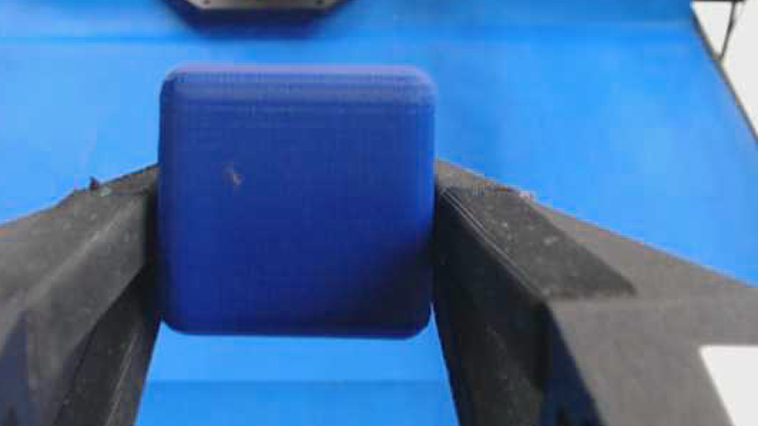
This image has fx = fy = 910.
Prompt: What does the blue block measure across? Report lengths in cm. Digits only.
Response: 4

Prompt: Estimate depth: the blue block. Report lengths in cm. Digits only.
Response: 14

